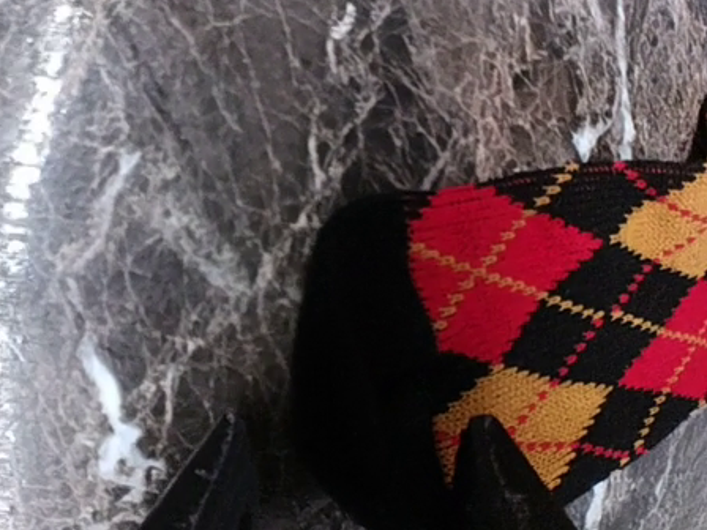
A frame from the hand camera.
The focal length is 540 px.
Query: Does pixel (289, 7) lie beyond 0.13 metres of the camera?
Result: no
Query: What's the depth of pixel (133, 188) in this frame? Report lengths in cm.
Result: 8.9 centimetres
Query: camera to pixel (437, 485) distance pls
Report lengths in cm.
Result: 8.9 centimetres
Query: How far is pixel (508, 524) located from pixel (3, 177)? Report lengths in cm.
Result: 9.5 centimetres
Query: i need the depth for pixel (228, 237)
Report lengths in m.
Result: 0.095 metres
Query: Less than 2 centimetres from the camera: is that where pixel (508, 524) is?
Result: no
